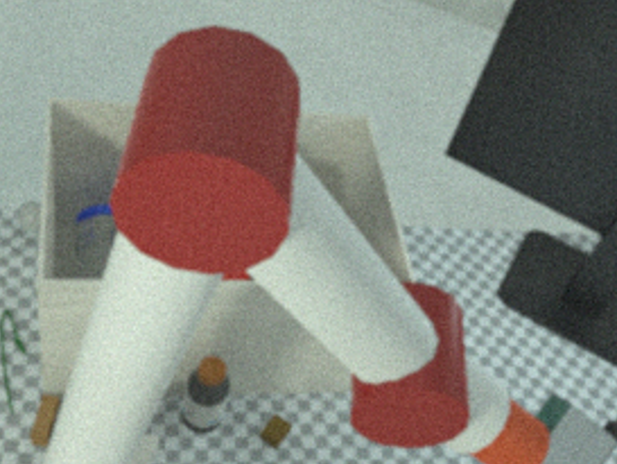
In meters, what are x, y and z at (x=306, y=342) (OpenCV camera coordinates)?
(-0.003, 0.123, 0.960)

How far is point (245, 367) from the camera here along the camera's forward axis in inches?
38.64

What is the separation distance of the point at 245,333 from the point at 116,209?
1.899ft

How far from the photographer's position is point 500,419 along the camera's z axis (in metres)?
0.573

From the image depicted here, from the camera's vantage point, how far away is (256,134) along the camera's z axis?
353mm

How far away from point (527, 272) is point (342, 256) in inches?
33.89

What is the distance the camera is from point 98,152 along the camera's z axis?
41.00 inches

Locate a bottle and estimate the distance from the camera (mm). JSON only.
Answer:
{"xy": [206, 397], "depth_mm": 927}

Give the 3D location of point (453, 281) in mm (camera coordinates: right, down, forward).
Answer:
(202, 70, 1215)

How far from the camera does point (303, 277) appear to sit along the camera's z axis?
42.6cm

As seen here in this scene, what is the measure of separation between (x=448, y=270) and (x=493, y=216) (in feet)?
4.730

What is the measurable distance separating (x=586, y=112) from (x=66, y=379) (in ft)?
2.240

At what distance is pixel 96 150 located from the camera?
103.8 cm

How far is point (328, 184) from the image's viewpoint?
1147 mm

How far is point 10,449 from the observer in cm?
92.6
